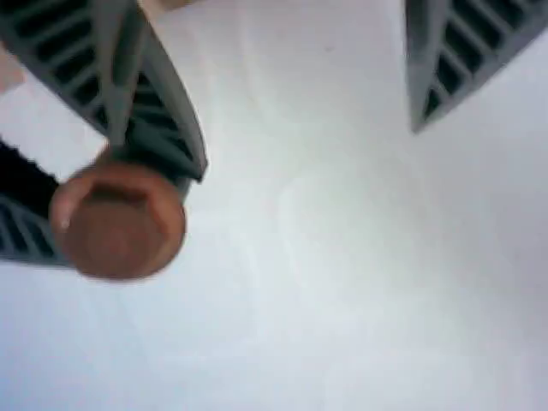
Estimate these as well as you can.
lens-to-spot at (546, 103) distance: 26cm
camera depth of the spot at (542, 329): 26cm
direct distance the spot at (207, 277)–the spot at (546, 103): 26cm
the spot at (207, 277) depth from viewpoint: 25cm
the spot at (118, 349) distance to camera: 24cm
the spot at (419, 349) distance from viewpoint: 25cm
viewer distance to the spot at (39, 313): 24cm
